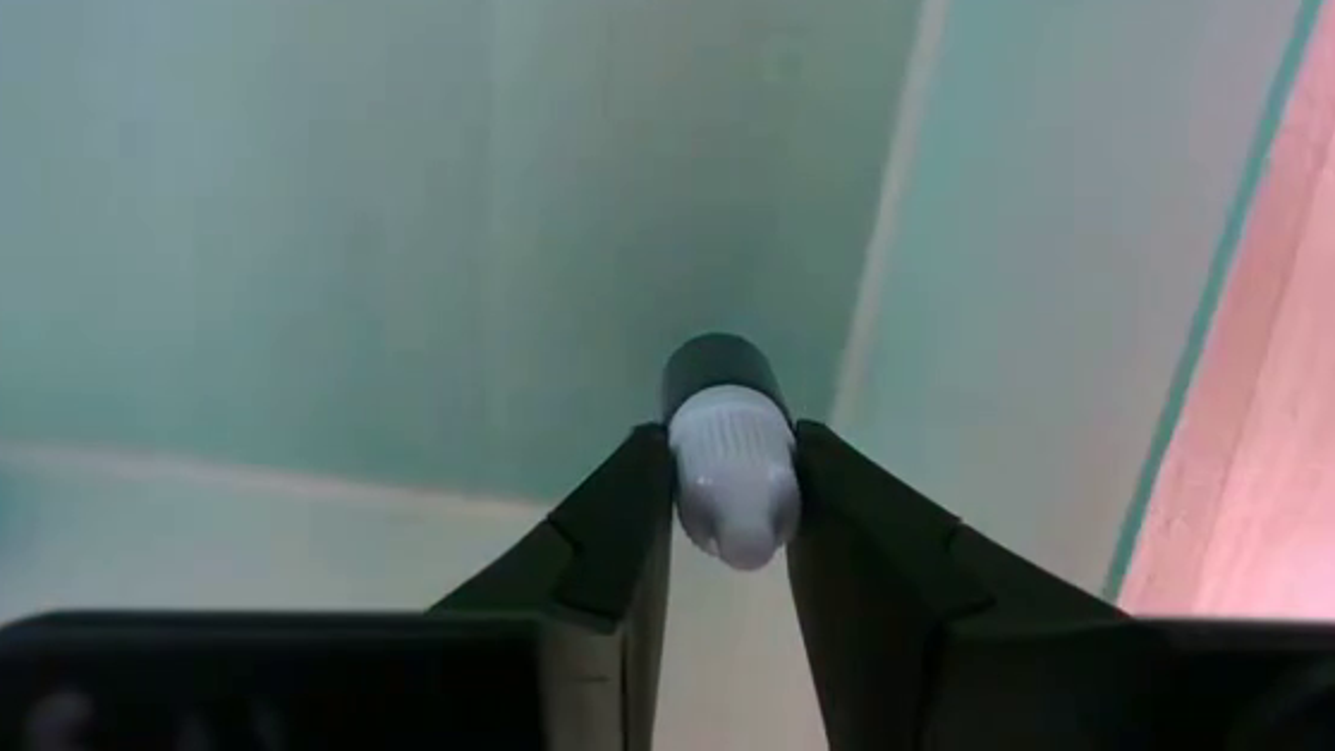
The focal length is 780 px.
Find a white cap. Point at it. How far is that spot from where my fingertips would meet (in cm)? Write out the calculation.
Where the fingertips would meet: pixel (732, 465), depth ≈ 11.0 cm
White cap: pixel (730, 429), depth ≈ 10.0 cm
Ahead = object depth - fingertip depth = 10.0 - 11.0 = -1.0 cm
Right of the fingertips ≈ -0.1 cm
Down from the fingertips ≈ -0.6 cm
Distance = sqrt(ahead^2 + right^2 + down^2) = sqrt((-1.0)^2 + (-0.1)^2 + (-0.6)^2) = 1.2 cm
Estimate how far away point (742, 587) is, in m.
0.15
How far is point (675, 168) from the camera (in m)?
0.13
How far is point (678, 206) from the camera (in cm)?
13.0
